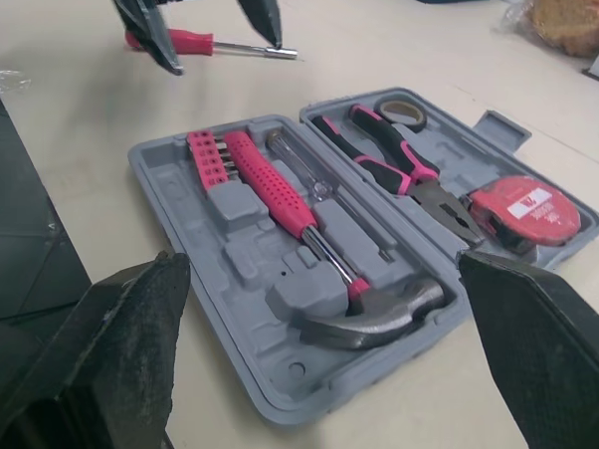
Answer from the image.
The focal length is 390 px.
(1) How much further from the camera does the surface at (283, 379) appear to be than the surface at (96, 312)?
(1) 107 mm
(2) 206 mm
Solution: 1
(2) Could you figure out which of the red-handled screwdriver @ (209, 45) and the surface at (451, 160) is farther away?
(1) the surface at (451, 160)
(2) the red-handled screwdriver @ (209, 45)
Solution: 2
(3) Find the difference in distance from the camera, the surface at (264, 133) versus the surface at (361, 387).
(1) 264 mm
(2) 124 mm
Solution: 2
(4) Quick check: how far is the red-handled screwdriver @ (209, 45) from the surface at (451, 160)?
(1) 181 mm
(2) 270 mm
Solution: 2
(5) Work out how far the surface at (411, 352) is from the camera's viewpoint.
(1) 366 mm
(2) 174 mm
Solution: 2
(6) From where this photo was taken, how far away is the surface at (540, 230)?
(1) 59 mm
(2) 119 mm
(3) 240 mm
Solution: 3
